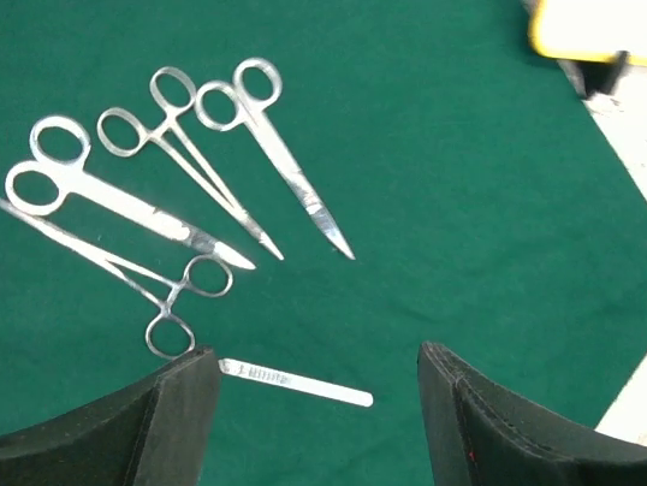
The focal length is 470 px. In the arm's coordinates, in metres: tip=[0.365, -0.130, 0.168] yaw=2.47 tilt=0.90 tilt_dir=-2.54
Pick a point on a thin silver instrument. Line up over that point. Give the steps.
Thin silver instrument: pixel (248, 107)
Where the gripper would land: (240, 319)
Gap right in the picture ≈ 0.004 m
Gap up in the picture ≈ 0.130 m
Picture right, in the arm's axes = (cos(yaw), sin(yaw)) = (cos(2.47), sin(2.47)) = (-0.783, 0.622)
Picture up, in the arm's axes = (-sin(yaw), cos(yaw)) = (-0.622, -0.783)
Move = gap right × picture right + gap up × picture up = 0.004 × (-0.783, 0.622) + 0.130 × (-0.622, -0.783) = (-0.084, -0.099) m
Target = tip + move = (0.365, -0.130) + (-0.084, -0.099) = (0.281, -0.229) m
Distance to move = √((-0.084)² + (-0.099)²) = 0.130 m
Lined up before the move (within 0.02 m)? 0.130 ≥ 0.02, so no
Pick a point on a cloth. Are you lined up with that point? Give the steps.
Cloth: pixel (510, 246)
Where the gripper would land: (240, 319)
Gap right in the picture ≈ 0.204 m
Gap up in the picture ≈ 0.051 m
Picture right, in the arm's axes = (cos(yaw), sin(yaw)) = (cos(2.47), sin(2.47)) = (-0.783, 0.622)
Picture up, in the arm's axes = (-sin(yaw), cos(yaw)) = (-0.622, -0.783)
Move = gap right × picture right + gap up × picture up = 0.204 × (-0.783, 0.622) + 0.051 × (-0.622, -0.783) = (-0.191, 0.087) m
Target = tip + move = (0.365, -0.130) + (-0.191, 0.087) = (0.174, -0.043) m
Distance to move = √((-0.191)² + 0.087²) = 0.210 m
Lined up (within 0.02 m)? 0.210 ≥ 0.02, so no
